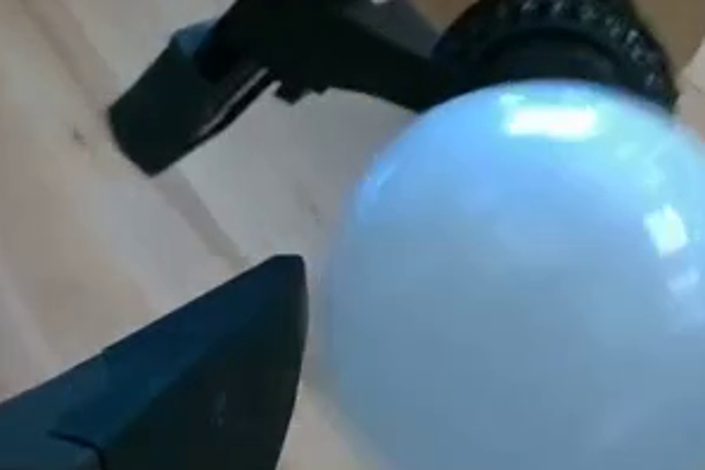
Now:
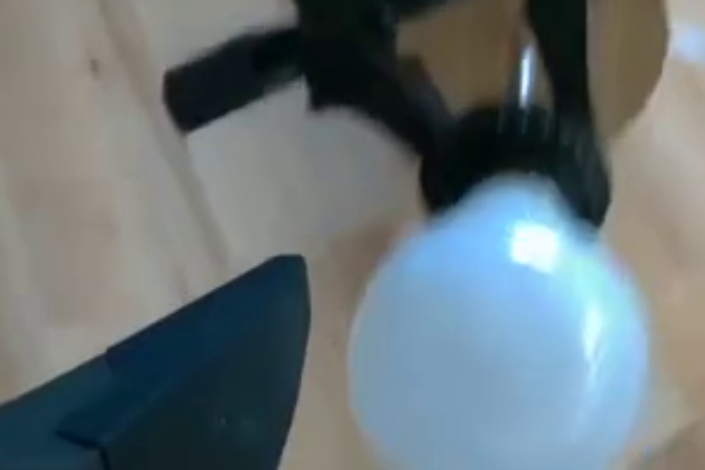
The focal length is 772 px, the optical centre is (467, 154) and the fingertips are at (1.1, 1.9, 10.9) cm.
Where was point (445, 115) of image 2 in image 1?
[434, 37]
